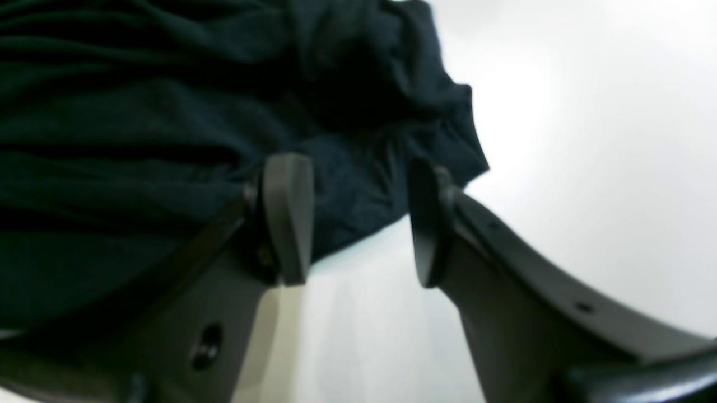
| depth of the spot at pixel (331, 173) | 15.4 centimetres |
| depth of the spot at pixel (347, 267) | 16.5 centimetres |
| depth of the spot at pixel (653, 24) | 24.0 centimetres |
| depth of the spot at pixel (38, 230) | 13.0 centimetres |
